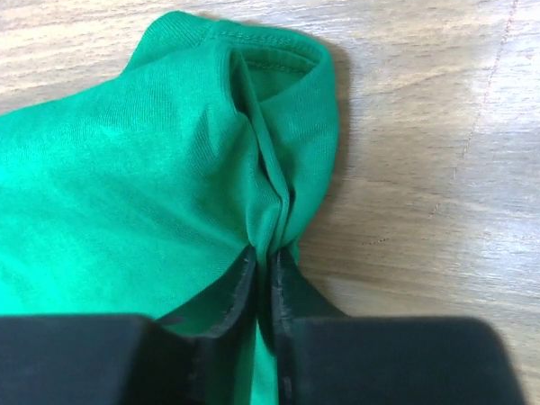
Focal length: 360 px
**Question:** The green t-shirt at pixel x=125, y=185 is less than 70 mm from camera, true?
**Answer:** No

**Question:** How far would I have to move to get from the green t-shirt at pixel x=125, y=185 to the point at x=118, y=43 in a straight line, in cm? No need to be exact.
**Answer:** 6 cm

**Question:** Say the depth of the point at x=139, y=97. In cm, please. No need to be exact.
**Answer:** 13 cm

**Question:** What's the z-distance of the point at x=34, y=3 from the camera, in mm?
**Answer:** 157 mm

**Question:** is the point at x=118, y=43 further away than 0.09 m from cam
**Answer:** Yes

